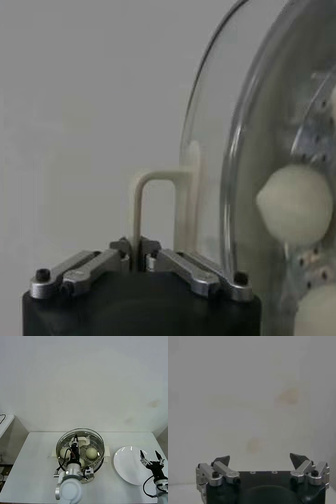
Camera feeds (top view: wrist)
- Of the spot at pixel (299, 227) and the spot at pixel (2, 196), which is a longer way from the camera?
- the spot at pixel (2, 196)
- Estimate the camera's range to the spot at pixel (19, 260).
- about 49.6 cm
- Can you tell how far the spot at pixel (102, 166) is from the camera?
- about 50.1 cm
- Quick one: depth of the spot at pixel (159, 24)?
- about 49.0 cm
